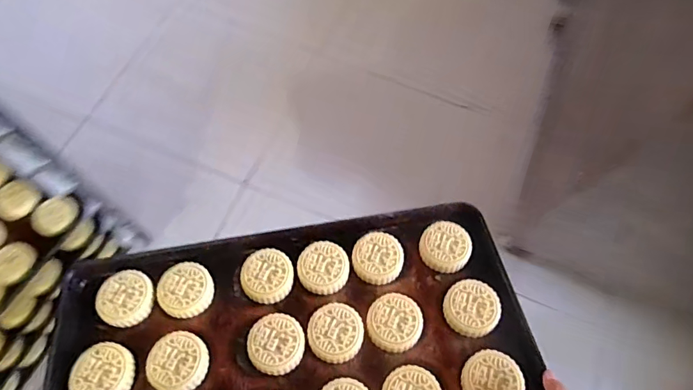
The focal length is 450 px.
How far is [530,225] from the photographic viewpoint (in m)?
1.53

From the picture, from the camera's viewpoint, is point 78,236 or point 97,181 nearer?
point 78,236

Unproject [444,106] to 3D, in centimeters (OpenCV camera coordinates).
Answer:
(39.6, -35.7, 182.4)

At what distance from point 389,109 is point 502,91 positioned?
0.44 meters

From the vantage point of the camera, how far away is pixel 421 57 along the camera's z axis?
1814 millimetres

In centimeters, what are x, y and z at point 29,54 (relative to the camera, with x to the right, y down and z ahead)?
(-119.0, -52.7, 169.9)

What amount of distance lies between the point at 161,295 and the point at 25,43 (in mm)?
1634

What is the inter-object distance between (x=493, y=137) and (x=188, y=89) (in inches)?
45.98

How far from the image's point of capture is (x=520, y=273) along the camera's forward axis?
1545mm

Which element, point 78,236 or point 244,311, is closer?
point 244,311

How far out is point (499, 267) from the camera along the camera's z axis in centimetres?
62.6

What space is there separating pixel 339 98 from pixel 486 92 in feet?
1.88

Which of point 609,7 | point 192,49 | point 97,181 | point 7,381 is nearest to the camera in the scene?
point 7,381

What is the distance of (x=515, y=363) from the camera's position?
0.56 meters

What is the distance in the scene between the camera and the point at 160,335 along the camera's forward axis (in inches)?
23.46

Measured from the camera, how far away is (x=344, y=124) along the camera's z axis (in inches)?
70.01

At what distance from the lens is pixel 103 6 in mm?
1814

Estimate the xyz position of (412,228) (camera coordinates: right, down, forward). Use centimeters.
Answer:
(10.1, 5.1, 69.4)

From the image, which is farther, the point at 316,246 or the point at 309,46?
the point at 309,46

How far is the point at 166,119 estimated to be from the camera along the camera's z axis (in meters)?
1.63

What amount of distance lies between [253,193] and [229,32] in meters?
0.71

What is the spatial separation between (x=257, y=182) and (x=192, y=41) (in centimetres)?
69.0

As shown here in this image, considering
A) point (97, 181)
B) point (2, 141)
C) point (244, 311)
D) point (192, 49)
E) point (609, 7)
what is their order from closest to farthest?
point (244, 311), point (2, 141), point (609, 7), point (97, 181), point (192, 49)
